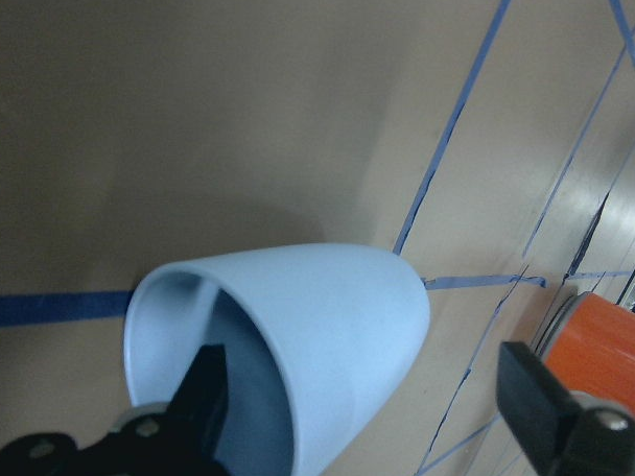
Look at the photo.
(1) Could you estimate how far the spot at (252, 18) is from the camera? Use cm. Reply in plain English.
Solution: The spot at (252, 18) lies at roughly 15.4 cm from the camera.
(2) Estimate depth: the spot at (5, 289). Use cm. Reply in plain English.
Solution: The spot at (5, 289) appears at a camera distance of 13.6 cm.
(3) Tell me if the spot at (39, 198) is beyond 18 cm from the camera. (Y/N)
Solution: N
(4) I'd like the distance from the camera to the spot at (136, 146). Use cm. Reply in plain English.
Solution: Measured from the camera, the spot at (136, 146) is 14.5 cm away.
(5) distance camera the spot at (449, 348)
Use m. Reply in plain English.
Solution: From the lens, the spot at (449, 348) is about 0.427 m away.
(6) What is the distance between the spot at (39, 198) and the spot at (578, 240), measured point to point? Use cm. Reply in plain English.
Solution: The estimated distance from the spot at (578, 240) to the spot at (39, 198) is 62.0 cm.
